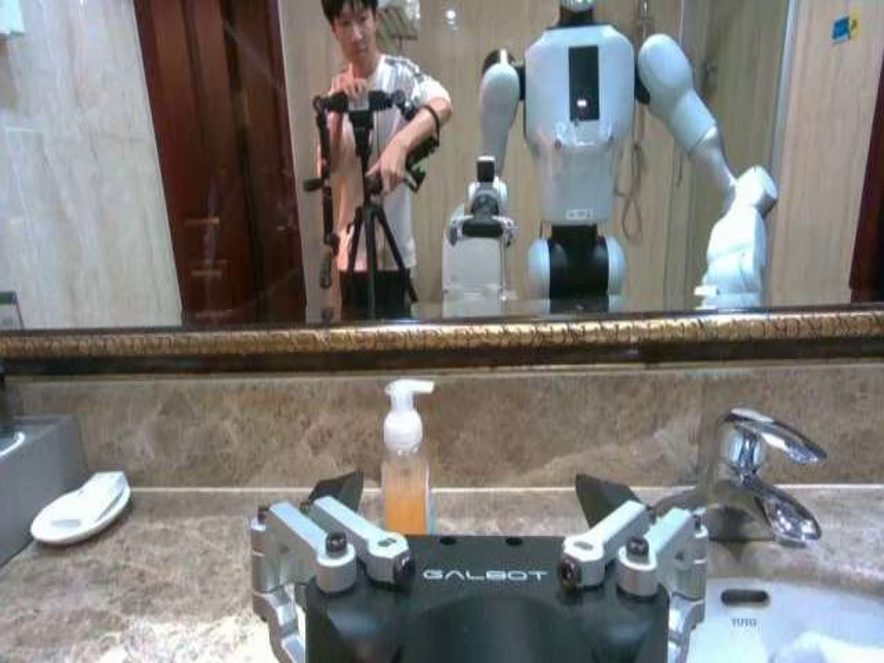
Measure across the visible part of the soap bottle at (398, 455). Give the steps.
Real span ≈ 4.3 cm
Edge pixels: (384, 455), (424, 456)
Span in the image = sqrt((424 - 384)^2 + (456 - 455)^2) = 40 px
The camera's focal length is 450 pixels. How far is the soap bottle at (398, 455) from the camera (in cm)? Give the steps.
Distance = focal length * real span / span in the image = 450 * 4.3 / 40 = 48.4 cm
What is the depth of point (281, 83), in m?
1.833
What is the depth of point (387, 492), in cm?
47.5
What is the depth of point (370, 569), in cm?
11.9
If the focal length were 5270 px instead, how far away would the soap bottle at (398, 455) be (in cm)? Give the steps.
Distance = focal length * real span / span in the image = 5270 * 4.3 / 40 = 566.5 cm
